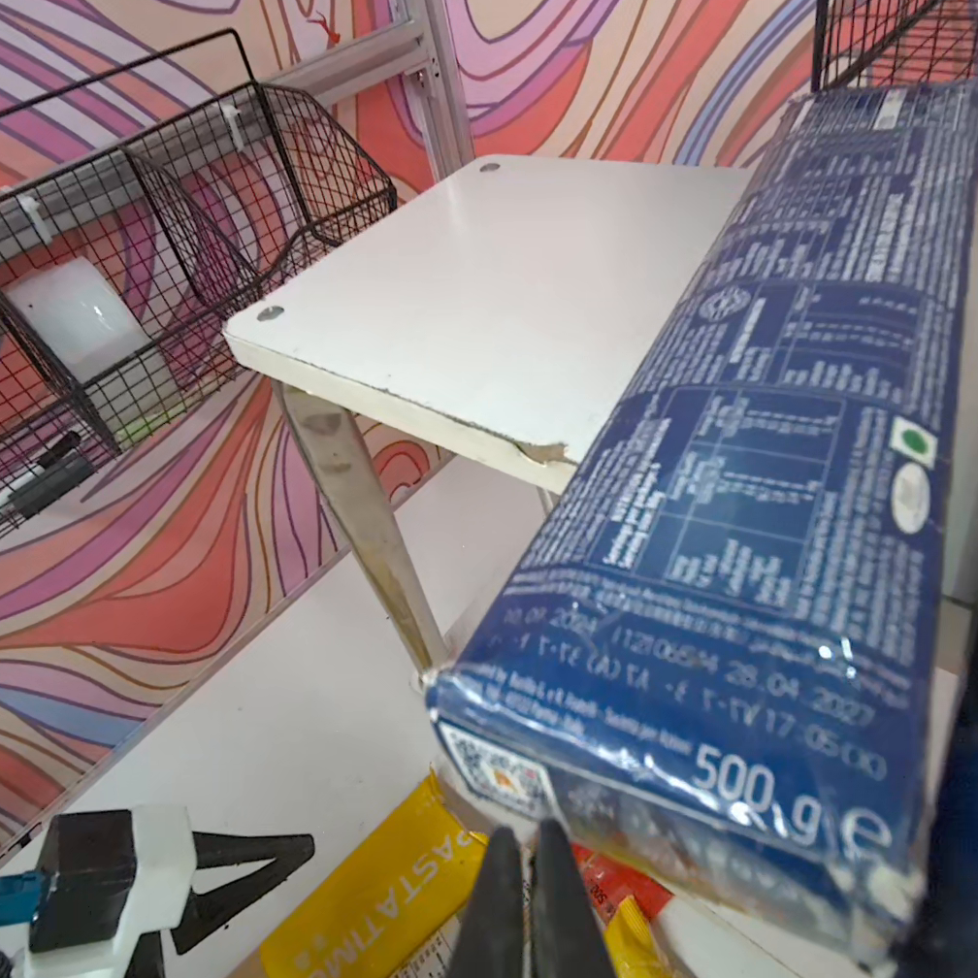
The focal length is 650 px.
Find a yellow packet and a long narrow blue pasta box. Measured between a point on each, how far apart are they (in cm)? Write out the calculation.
Yellow packet: at (395, 890), depth ≈ 42.1 cm
Long narrow blue pasta box: at (680, 696), depth ≈ 9.2 cm
Offset in the image plane ≈ 24.0 cm
Depth offset = 42.1 − 9.2 = 32.9 cm
Total distance = √(offset in the image plane² + depth offset²) = √(24.0² + 32.9²) = 40.7 cm
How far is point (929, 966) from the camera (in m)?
0.08
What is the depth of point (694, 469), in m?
0.12
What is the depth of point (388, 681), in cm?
56.9
